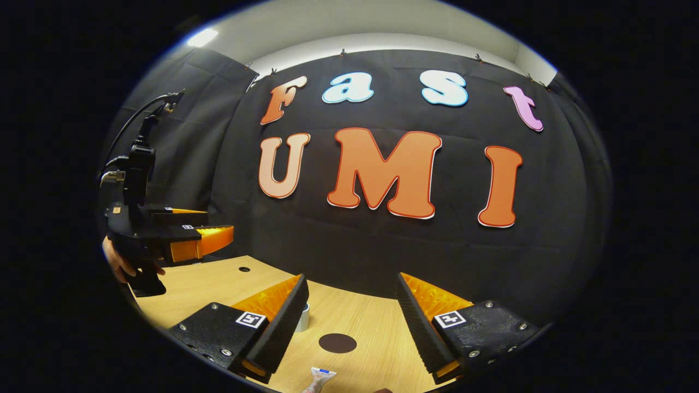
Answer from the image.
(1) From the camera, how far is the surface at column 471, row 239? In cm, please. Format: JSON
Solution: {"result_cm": 48.2}
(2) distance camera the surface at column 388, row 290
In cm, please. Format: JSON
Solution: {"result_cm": 57.3}
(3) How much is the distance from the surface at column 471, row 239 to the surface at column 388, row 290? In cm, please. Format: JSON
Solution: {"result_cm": 36.8}
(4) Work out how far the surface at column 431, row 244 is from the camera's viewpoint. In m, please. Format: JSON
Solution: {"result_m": 0.529}
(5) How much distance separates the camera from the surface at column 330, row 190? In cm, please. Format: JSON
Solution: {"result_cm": 63.7}
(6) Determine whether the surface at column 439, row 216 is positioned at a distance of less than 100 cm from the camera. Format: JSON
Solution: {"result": true}
